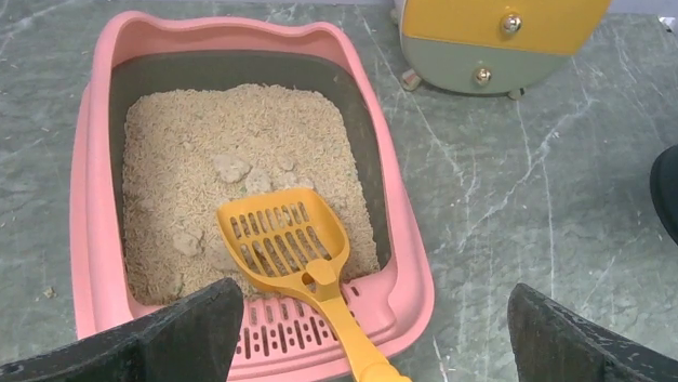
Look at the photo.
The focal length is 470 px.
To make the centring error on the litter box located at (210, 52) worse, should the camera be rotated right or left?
right

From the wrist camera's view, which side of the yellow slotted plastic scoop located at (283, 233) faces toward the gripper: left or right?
right

